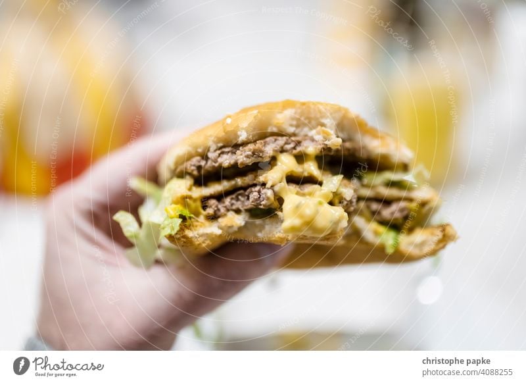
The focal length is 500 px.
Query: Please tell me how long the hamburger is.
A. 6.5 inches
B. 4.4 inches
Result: B
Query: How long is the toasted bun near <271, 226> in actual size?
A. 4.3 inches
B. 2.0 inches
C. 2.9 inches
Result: A
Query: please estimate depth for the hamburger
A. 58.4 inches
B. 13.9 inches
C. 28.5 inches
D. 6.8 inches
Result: D
